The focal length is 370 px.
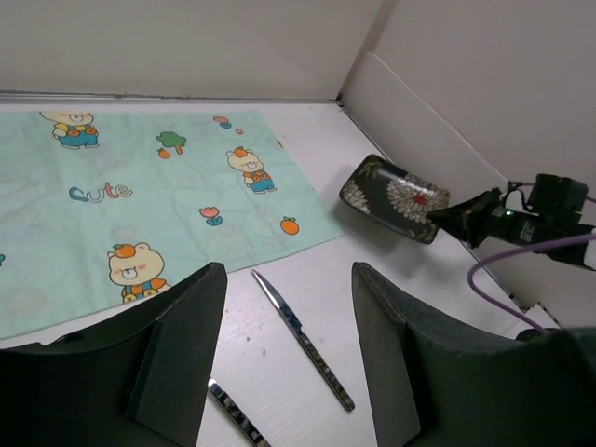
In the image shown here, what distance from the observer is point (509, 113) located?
0.750m

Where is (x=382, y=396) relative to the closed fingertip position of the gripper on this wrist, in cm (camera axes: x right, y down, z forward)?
(2.7, 2.8, -5.4)

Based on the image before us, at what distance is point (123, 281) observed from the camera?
453 mm

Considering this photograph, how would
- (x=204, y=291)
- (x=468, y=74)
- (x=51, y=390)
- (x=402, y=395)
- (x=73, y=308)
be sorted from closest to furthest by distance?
(x=51, y=390), (x=402, y=395), (x=204, y=291), (x=73, y=308), (x=468, y=74)

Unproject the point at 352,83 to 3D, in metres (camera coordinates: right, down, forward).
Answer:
(0.149, -0.418, 1.042)

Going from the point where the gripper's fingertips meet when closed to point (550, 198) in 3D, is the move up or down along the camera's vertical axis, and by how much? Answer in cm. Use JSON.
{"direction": "up", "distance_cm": 6.1}

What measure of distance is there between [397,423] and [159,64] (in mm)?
760

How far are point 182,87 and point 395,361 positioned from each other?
0.792 m

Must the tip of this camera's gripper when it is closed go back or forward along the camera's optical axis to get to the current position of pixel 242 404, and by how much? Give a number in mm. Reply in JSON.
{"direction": "forward", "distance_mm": 272}

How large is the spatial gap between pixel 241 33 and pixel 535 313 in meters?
0.839

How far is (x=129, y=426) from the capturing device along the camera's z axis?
7.1 cm

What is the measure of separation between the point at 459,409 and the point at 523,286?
0.887m

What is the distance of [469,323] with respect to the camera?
67.4 cm

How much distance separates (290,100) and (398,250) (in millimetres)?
499

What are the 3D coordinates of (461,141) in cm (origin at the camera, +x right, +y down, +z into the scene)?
(37.2, -20.3, 83.8)

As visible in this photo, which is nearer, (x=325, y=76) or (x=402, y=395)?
(x=402, y=395)

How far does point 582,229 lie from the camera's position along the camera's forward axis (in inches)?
19.37

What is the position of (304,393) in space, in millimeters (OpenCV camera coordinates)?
(4, 208, 459)

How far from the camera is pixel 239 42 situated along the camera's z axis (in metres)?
0.747

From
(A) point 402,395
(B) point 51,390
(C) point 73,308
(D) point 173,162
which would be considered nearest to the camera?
(B) point 51,390

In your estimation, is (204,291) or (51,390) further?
(204,291)

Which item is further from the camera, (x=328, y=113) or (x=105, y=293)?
(x=328, y=113)

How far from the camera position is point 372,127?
3.350 feet

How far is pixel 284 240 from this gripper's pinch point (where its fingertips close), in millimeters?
461

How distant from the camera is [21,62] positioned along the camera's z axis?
0.562m

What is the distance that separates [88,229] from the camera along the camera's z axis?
1.568 ft

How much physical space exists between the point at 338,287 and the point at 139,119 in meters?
0.460
